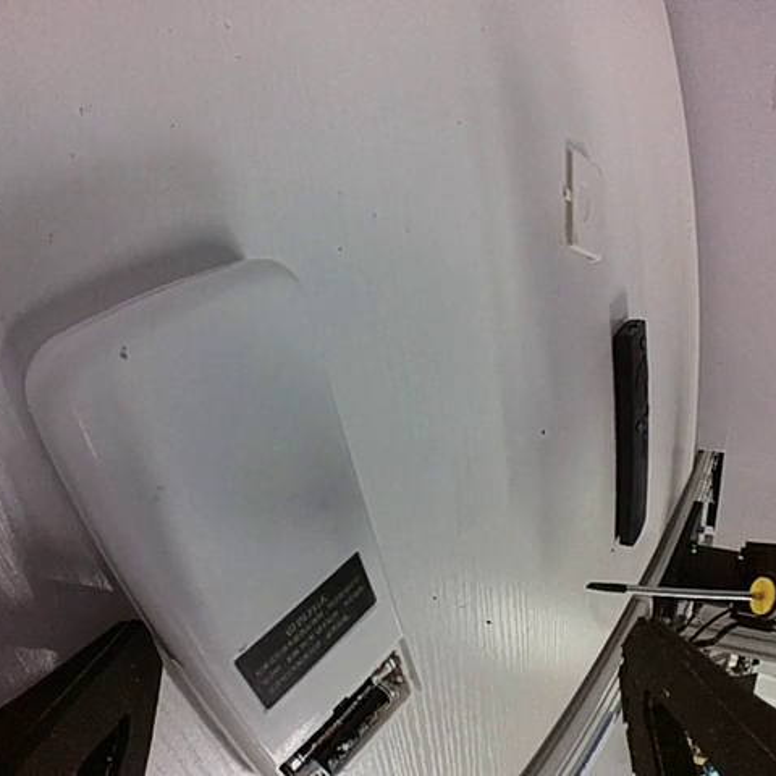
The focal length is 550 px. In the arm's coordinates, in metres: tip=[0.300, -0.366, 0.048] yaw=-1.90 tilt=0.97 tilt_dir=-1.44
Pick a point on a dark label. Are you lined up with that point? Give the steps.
Dark label: at (303, 637)
Going straight down, the gripper lands at: (303, 627)
Gap right in the image: about 0.000 m
Gap up in the image: about -0.003 m
Image right, in the arm's axes = (cos(yaw), sin(yaw)) = (cos(-1.90), sin(-1.90)) = (-0.323, -0.946)
Image up, in the arm's axes = (-sin(yaw), cos(yaw)) = (0.946, -0.323)
Move = gap right * image right + gap up * image up = 0.000 * (-0.323, -0.946) + (-0.003) * (0.946, -0.323) = (-0.003, 0.001) m
New position = tip + move = (0.300, -0.366) + (-0.003, 0.001) = (0.297, -0.365) m
Length of the move = sqrt((-0.003)^2 + 0.001^2) = 0.003 m
Lined up (within 0.02 m)? 0.003 < 0.02, so yes
